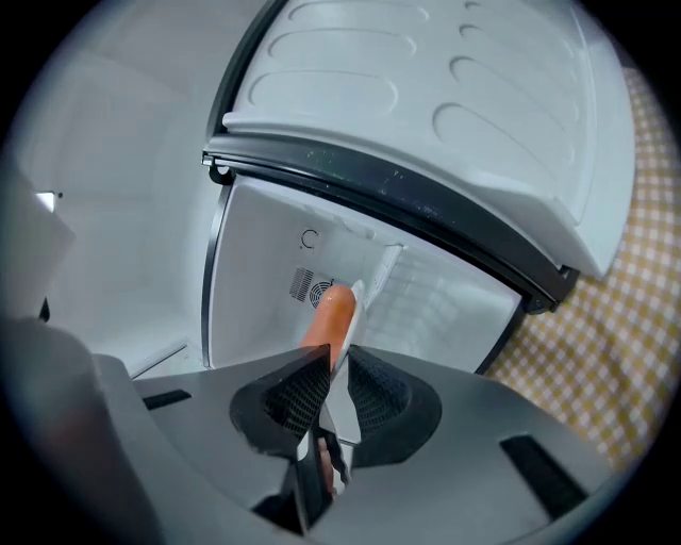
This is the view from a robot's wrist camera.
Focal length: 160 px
Let me check the distance from the point at (309, 190) to the point at (298, 219). Give it in m. Format: JSON
Answer:
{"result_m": 0.213}
From this vantage point, how far off is the point at (377, 228)? Give it in m. Format: JSON
Answer:
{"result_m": 0.164}
Compute the depth of the point at (319, 238) in camera coordinates. Give it in m. Format: JSON
Answer:
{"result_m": 0.384}
Can you see whether the point at (309, 190) or the point at (452, 211) is farther from the camera? Format: JSON
Answer:
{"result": "point at (309, 190)"}
Which is closer to the camera if you compare the point at (298, 219) and the point at (458, 307)? Format: JSON
Answer:
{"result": "point at (458, 307)"}
Has the point at (428, 238) got more than 0.2 metres of space between it and the camera? Format: JSON
Answer:
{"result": false}
Not the pixel distance, the real one: how far is the point at (458, 307) from the point at (452, 211)? Give it in m. Format: JSON
Answer:
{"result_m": 0.238}
